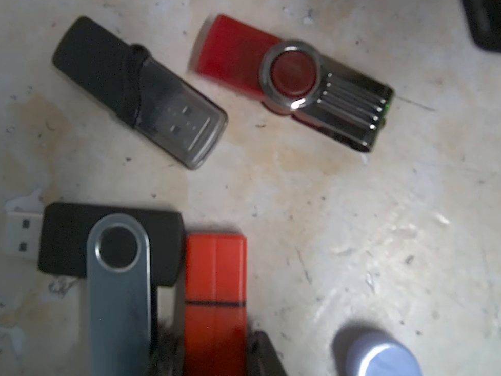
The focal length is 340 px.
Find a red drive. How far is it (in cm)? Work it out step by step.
Location: (278, 70)
Opposite edges: (207, 36), (384, 124)
Size in the image = sqrt((384 - 207)**2 + (124 - 36)**2) = 198 px
True size ~ 5.4 cm
Distance = focal length * true size / size in the image = 340 * 5.4 / 198 = 9.3 cm
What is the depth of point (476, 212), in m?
0.091
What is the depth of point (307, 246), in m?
0.093
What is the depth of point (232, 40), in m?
0.097
